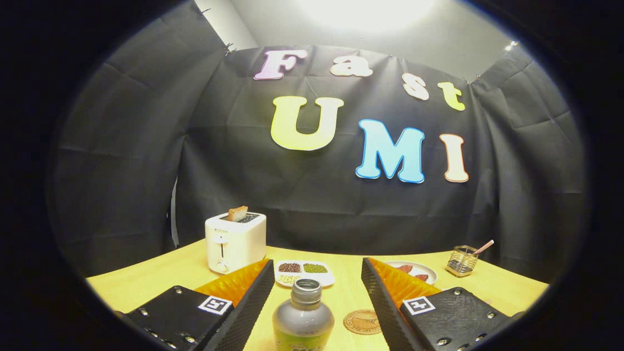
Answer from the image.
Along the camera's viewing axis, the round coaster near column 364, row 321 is 195 millimetres out.
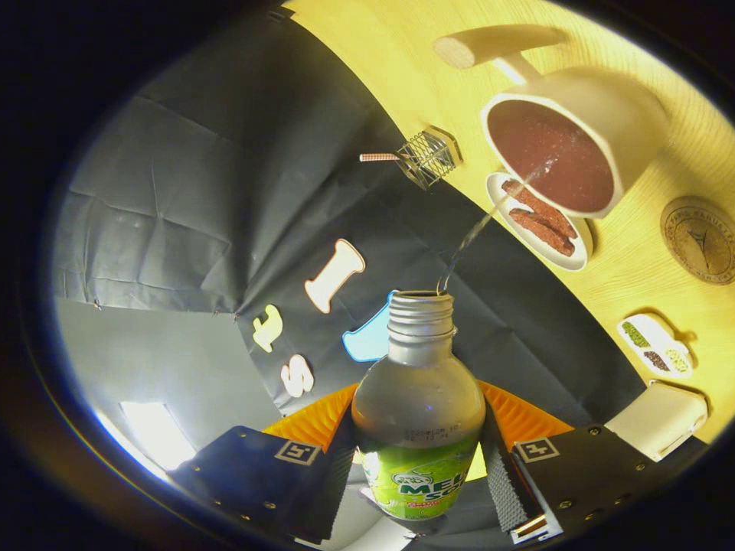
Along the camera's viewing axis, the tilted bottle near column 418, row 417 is 83 millimetres out.
